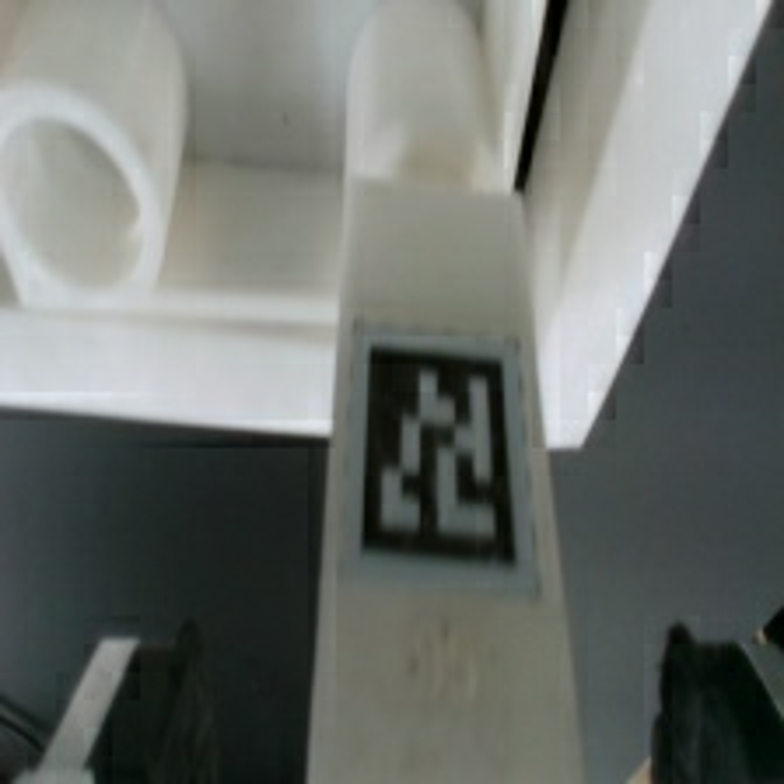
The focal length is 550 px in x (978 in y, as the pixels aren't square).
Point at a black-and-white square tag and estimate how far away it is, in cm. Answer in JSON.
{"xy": [439, 470], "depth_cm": 7.9}
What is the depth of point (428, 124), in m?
0.108
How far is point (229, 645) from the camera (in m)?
0.265
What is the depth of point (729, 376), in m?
0.186
